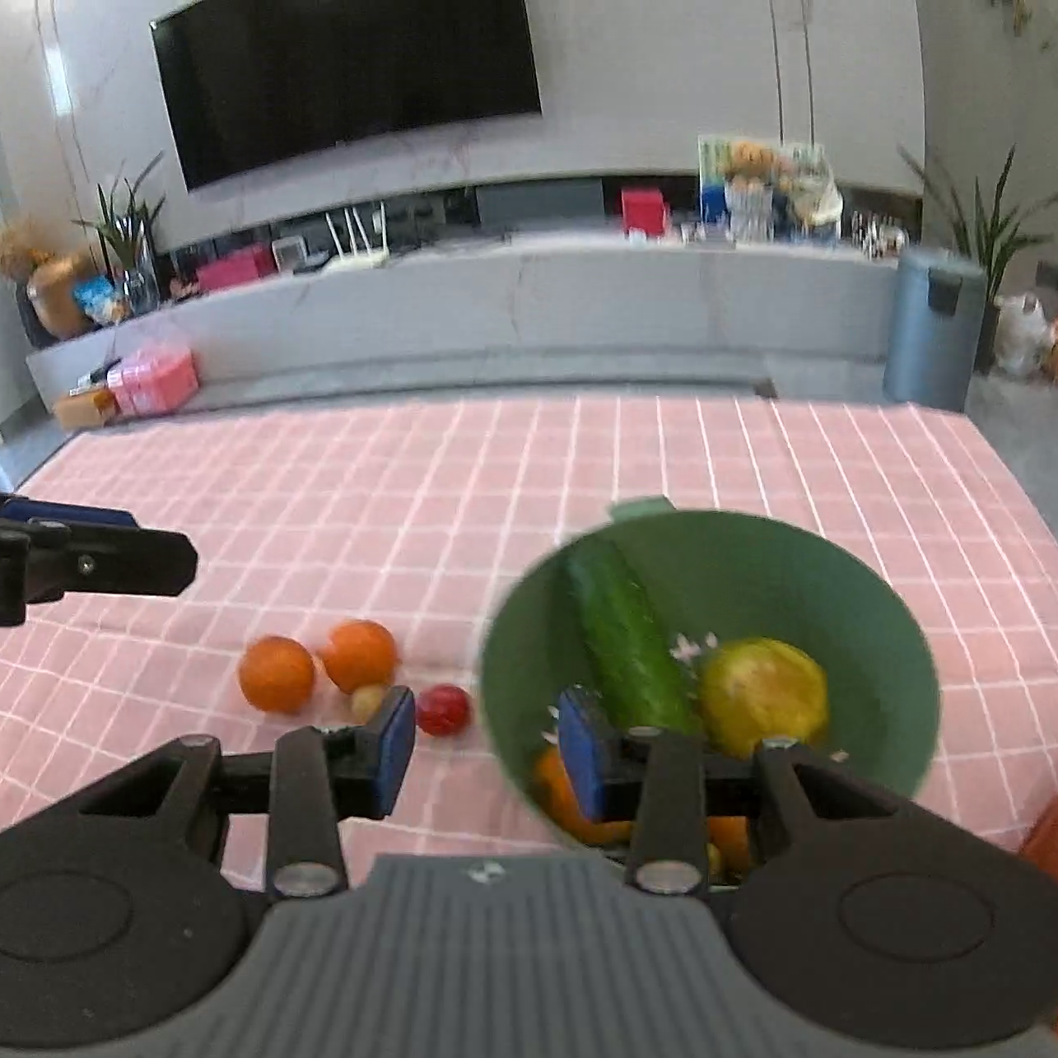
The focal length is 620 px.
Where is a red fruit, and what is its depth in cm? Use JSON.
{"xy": [443, 710], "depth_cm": 30.3}
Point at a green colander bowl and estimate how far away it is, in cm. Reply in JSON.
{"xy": [911, 659], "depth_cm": 21.9}
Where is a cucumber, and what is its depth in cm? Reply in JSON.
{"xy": [622, 643], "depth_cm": 25.5}
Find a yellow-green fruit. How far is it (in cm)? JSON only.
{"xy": [762, 701], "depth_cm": 23.3}
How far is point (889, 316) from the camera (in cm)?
136.1
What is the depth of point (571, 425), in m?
0.542
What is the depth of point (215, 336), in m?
1.831
